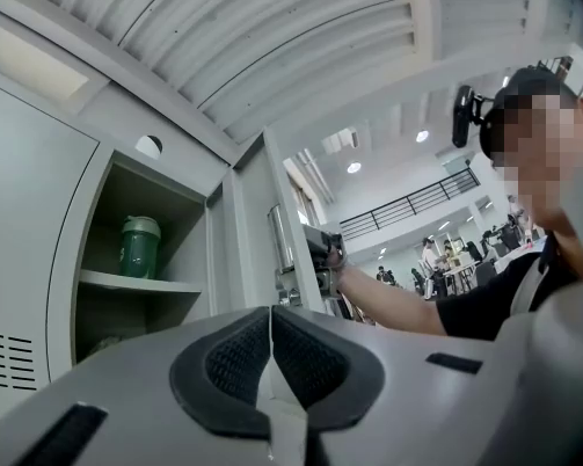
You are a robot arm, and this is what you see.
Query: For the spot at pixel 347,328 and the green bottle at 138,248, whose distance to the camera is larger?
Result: The green bottle at 138,248
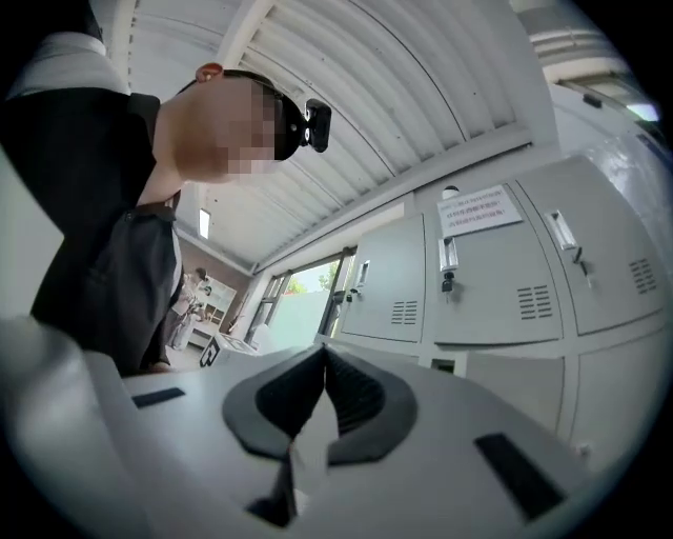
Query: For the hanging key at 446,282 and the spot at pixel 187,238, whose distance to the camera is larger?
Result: The spot at pixel 187,238
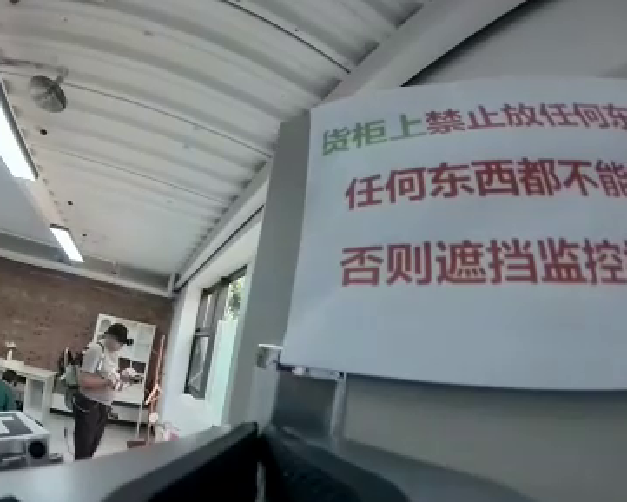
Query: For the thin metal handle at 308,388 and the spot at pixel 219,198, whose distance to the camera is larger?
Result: The spot at pixel 219,198
